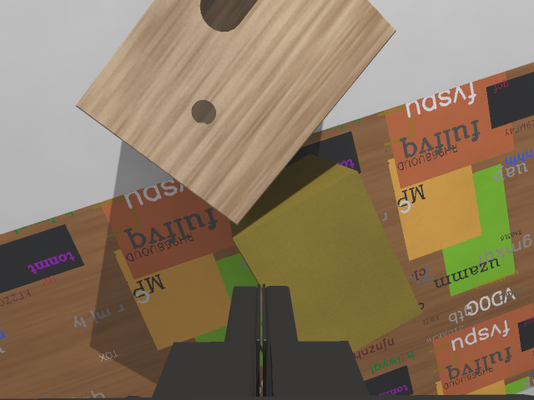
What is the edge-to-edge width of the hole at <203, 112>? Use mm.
8 mm
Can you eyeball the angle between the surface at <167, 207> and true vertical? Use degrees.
90 degrees
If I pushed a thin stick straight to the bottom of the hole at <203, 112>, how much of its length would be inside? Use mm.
4 mm
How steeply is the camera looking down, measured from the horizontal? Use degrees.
75 degrees
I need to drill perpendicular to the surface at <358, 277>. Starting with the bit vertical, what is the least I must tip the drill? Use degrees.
0 degrees
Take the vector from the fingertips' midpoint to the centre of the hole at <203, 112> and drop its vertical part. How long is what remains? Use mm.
64 mm
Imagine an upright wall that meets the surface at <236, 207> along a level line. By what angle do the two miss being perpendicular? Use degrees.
0 degrees
